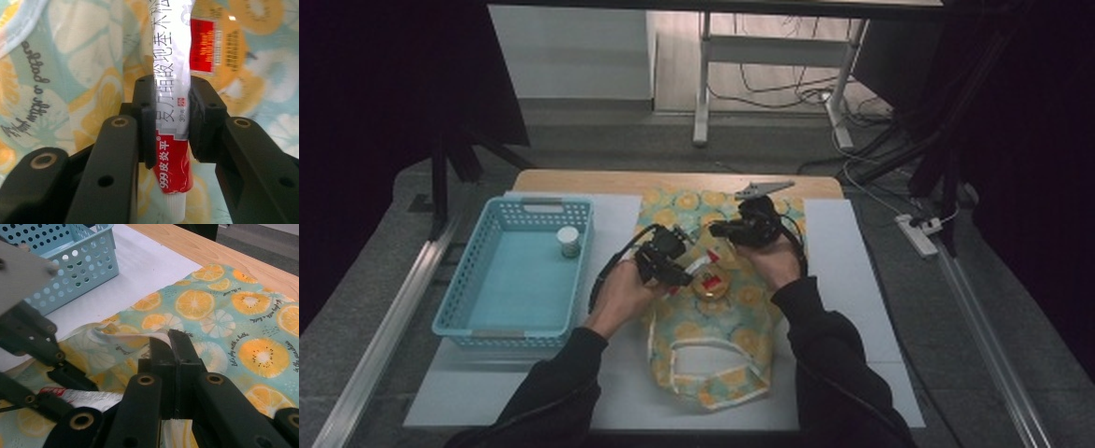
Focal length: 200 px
Nearer to camera: the spot at x=187, y=79, or the spot at x=128, y=198? Reply in plain English. The closer one is the spot at x=128, y=198.
Would you say the tube at x=170, y=51 sits under 20 centimeters away from the camera? True or false? true
Please tell me the depth of the spot at x=232, y=120 as seen from the camera. Reply in plain English. Approximately 8.0 centimeters.
What's the range from the camera to the spot at x=274, y=131? Reply in plain English. About 14.9 centimeters from the camera.
How far is the spot at x=289, y=111 from me, looking through this camera? Reply in plain English. It's roughly 15.1 centimeters from the lens.
